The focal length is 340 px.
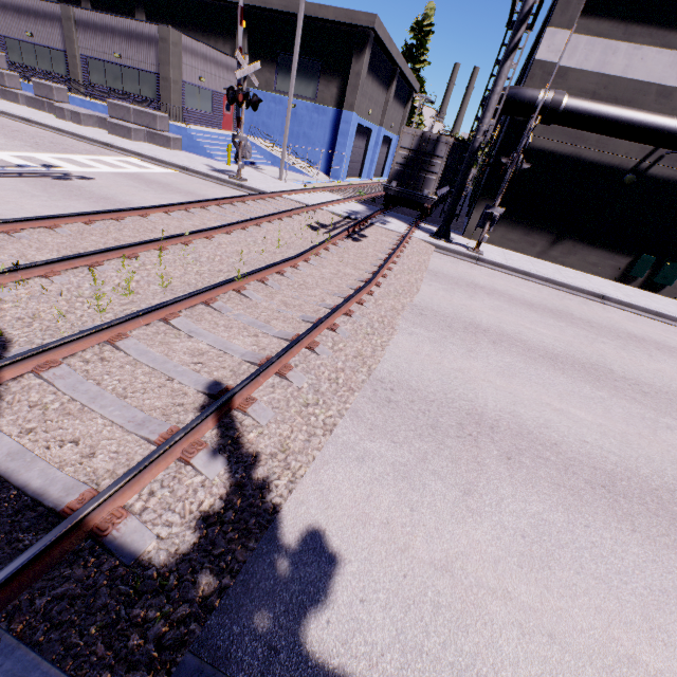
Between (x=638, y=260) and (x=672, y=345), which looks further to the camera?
(x=638, y=260)

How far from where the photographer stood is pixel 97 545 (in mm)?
2521

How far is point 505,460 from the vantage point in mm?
4574

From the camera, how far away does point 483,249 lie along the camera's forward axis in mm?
16172

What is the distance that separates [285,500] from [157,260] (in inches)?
235

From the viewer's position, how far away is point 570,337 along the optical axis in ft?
30.2

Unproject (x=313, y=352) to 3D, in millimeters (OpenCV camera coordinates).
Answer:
(-403, 232, 5492)

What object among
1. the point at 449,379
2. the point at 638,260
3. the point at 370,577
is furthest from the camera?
the point at 638,260

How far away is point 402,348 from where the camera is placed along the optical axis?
6602mm

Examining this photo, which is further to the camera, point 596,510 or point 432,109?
point 432,109

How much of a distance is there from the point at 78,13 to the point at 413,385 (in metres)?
33.7

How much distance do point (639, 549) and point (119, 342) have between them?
6769mm

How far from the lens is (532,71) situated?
559 inches

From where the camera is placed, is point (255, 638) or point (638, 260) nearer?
point (255, 638)

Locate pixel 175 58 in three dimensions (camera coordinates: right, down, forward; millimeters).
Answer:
(-10524, -18016, 21797)

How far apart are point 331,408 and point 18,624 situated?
3.22 meters

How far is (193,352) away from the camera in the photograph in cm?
482

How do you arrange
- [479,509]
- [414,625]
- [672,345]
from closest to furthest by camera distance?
[414,625], [479,509], [672,345]

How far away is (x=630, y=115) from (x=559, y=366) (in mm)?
12319

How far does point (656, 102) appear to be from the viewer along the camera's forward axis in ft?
44.4

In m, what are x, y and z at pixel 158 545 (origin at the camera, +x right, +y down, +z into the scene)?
(-1.41, 1.62, 2.65)

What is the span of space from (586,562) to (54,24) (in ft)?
126

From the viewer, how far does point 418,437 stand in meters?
4.59
